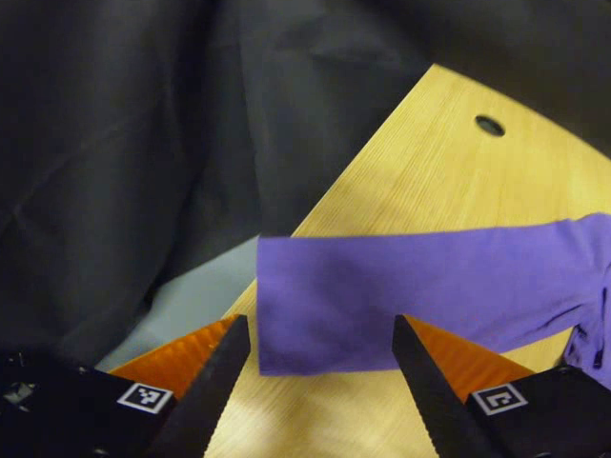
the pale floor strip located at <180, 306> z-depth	87.7 cm.
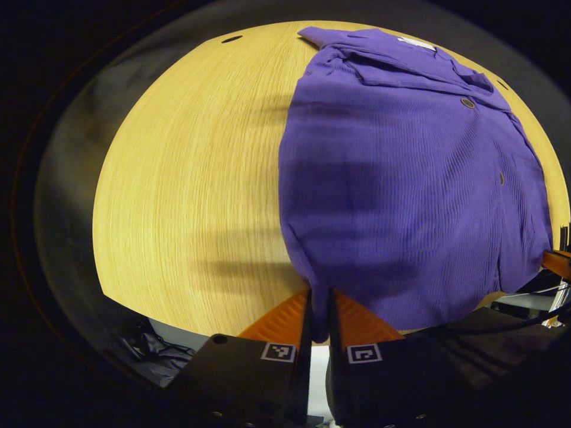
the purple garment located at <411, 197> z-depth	12.8 cm.
